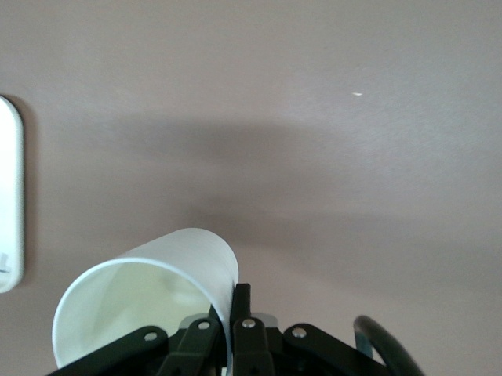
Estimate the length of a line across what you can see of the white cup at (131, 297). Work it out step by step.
True size ≈ 7.3 cm
Edges: (61, 298), (232, 297)
Size in pixels = √((232 - 61)² + (298 - 297)²) = 171 px
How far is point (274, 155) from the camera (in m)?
0.27
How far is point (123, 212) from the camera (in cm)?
31.0
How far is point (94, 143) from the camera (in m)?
0.30
